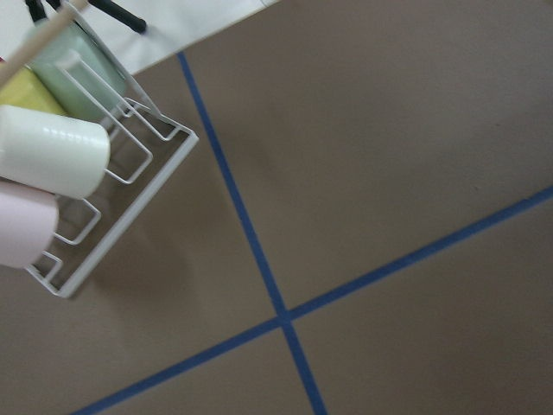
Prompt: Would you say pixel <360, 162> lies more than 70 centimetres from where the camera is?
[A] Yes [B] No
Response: [B] No

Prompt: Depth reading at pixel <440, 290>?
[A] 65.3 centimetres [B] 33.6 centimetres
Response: [B] 33.6 centimetres

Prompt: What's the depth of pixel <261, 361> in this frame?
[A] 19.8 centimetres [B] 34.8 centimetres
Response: [B] 34.8 centimetres

